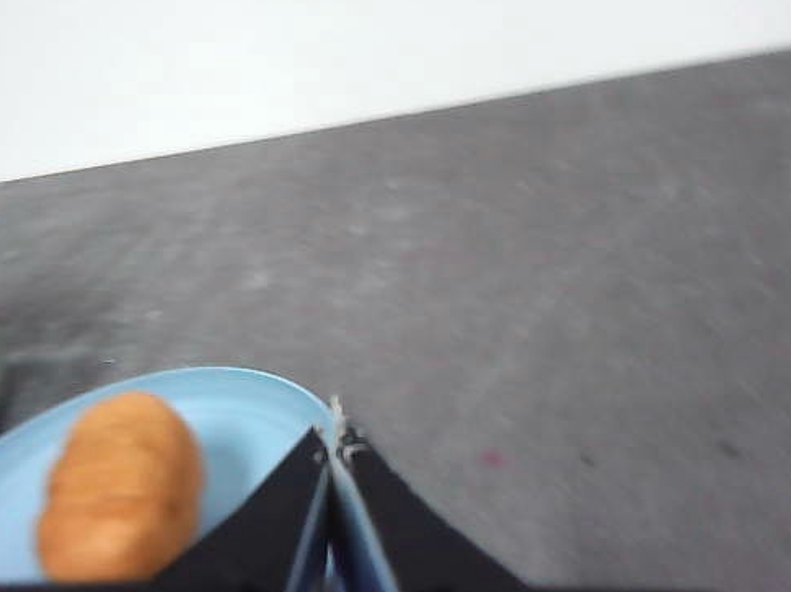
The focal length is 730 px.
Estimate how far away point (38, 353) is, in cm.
48.4
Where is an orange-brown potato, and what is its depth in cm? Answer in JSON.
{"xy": [126, 481], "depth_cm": 26.5}
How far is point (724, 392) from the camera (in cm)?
31.2
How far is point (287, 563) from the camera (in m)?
0.083
